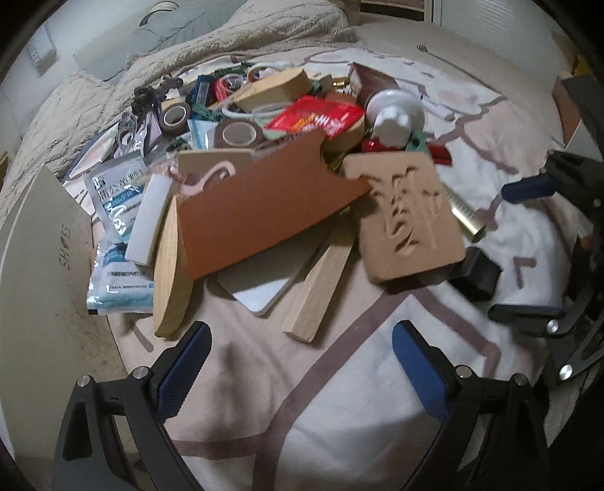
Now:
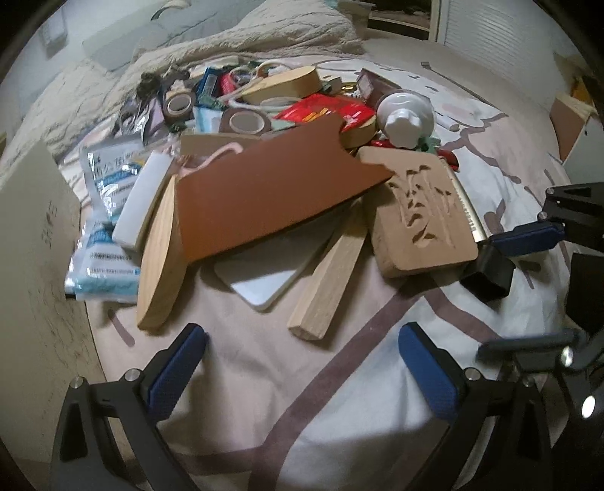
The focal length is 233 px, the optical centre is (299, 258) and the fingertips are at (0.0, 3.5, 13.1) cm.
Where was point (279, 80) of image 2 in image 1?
[269, 84]
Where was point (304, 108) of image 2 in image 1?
[293, 114]
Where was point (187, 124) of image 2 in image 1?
[184, 137]
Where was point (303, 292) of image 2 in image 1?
[296, 299]
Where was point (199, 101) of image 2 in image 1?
[194, 111]
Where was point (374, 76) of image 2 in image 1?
[364, 70]
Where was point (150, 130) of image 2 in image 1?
[150, 145]
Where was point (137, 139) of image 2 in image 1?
[138, 157]
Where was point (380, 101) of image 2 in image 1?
[369, 100]
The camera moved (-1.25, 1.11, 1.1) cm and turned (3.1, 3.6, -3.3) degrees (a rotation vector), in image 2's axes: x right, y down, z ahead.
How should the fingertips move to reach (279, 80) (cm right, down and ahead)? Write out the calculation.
In image 1: (269, 84)
Lens distortion: too large to triangulate
Estimated depth: about 17.5 cm
Right of the camera: about -1.9 cm
Down from the camera: about -17.2 cm
From the fingertips = (right, down, depth) - fingertips = (-1.9, -17.2, 17.5) - (0.0, 3.5, 13.1) = (-1.9, -20.7, 4.4) cm
Between the fingers? no
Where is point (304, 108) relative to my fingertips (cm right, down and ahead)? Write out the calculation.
In image 1: (293, 114)
Lens distortion: too large to triangulate
Estimated depth: about 15.4 cm
Right of the camera: about 0.4 cm
Down from the camera: about -11.7 cm
From the fingertips = (right, down, depth) - fingertips = (0.4, -11.7, 15.4) - (0.0, 3.5, 13.1) = (0.4, -15.2, 2.3) cm
Between the fingers? no
